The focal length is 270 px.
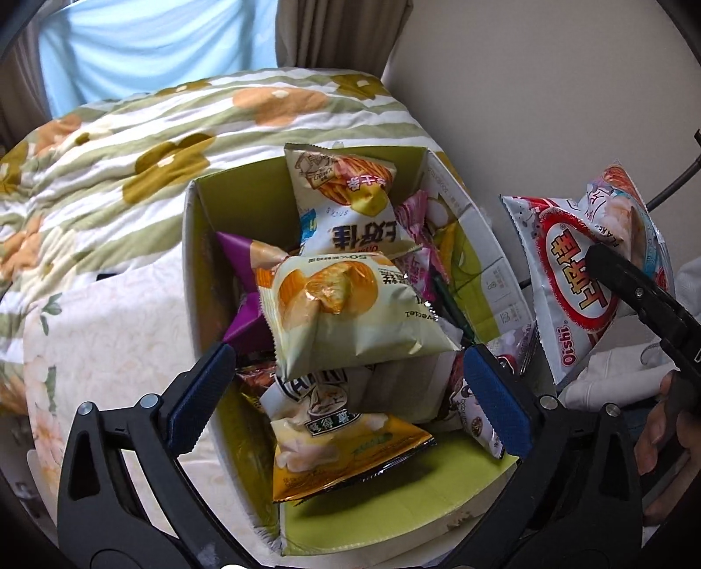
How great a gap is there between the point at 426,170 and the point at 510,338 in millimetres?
197

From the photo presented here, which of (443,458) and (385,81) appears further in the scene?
(385,81)

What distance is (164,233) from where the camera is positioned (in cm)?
46.8

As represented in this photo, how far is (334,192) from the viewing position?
21.4 centimetres

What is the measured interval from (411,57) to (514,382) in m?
1.275

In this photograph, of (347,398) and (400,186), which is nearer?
(347,398)

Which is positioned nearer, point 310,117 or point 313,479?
point 313,479

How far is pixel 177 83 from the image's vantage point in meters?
0.854

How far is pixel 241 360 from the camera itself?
195 millimetres

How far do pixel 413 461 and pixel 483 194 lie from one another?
33.51 inches

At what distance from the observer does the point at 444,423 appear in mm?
192

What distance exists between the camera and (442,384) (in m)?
0.191

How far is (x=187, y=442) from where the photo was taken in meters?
0.061

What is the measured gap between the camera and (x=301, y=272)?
0.153 meters

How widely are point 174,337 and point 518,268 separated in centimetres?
88.3

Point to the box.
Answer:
(478, 245)

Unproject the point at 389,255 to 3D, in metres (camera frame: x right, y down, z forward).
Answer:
(0.032, -0.011, 0.221)

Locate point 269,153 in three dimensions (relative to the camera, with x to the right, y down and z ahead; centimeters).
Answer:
(-21.3, -30.2, 64.7)
